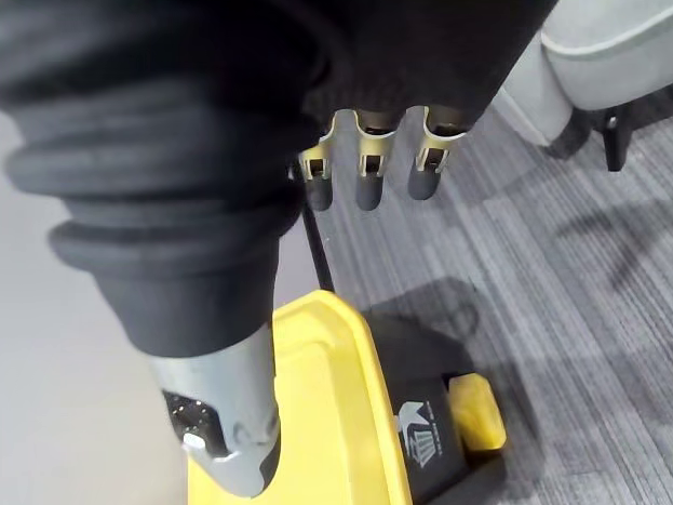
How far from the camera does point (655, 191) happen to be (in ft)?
1.66

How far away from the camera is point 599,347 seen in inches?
19.94

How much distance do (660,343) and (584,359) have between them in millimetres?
96

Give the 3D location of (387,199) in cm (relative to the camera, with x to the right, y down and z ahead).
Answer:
(13.1, -13.9, 86.2)

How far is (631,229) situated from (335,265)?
25.06 inches

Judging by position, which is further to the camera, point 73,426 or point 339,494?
point 73,426

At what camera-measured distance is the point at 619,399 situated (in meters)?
0.47

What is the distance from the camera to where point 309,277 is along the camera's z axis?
2.877 ft

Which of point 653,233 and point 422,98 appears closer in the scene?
point 422,98

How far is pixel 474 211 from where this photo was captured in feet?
2.27

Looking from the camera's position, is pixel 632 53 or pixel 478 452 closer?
pixel 632 53

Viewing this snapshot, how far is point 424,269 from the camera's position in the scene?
0.75 meters

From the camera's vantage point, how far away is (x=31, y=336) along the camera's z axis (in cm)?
40.7

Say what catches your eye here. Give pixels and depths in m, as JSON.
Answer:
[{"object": "white emblem", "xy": [426, 442], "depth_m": 0.377}, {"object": "yellow pedal", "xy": [478, 415], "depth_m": 0.544}]

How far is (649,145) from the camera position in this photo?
52.3 centimetres

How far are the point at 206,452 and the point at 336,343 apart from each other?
271mm

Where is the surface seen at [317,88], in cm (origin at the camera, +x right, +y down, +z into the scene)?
(-0.4, -3.0, 6.1)

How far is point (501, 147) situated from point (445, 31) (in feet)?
2.33
